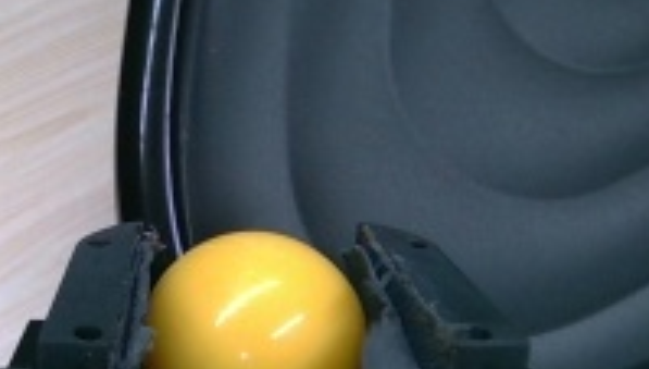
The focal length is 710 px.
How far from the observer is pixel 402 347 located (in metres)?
0.089

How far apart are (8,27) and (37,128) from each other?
0.069 m

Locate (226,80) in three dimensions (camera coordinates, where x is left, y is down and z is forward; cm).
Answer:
(2.0, -2.1, 14.5)

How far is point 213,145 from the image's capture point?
0.137m

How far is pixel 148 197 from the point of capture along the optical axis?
0.403 feet

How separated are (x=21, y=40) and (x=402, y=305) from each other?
0.285 metres

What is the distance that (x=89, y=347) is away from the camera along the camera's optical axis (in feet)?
0.227

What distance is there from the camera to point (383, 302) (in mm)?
96

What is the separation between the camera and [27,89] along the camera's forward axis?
0.300m

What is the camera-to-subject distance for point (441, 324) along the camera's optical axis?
0.266 feet

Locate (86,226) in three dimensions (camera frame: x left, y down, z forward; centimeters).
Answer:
(9.1, 1.6, 26.1)

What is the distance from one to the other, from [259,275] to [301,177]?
0.194 feet

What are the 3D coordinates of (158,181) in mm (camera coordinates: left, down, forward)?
(29, -1, 123)

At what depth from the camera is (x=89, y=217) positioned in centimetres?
26.4

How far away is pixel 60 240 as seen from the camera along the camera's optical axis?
256 mm
